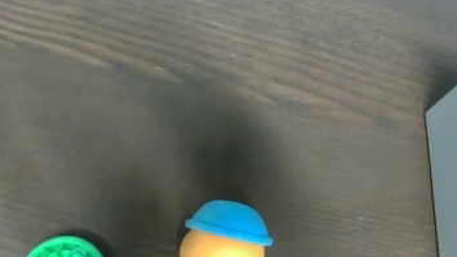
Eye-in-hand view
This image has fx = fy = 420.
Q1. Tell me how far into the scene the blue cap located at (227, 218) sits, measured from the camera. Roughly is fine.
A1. ~10 inches

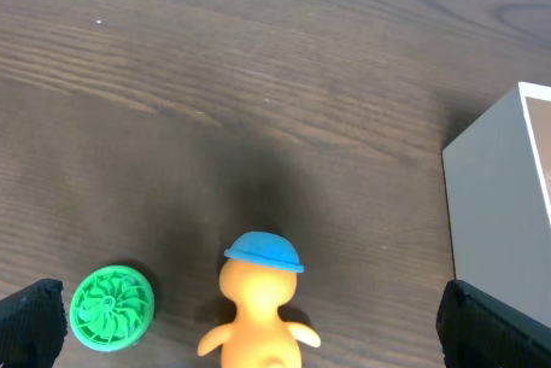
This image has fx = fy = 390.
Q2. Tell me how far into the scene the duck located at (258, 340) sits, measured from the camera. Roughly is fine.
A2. ~9 inches

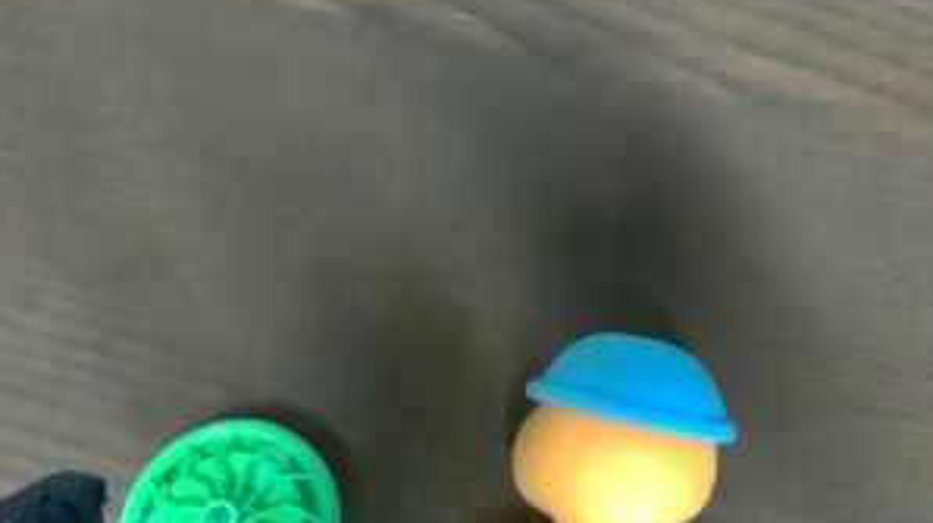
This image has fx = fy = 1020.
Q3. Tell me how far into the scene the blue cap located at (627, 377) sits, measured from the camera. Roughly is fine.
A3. ~10 inches

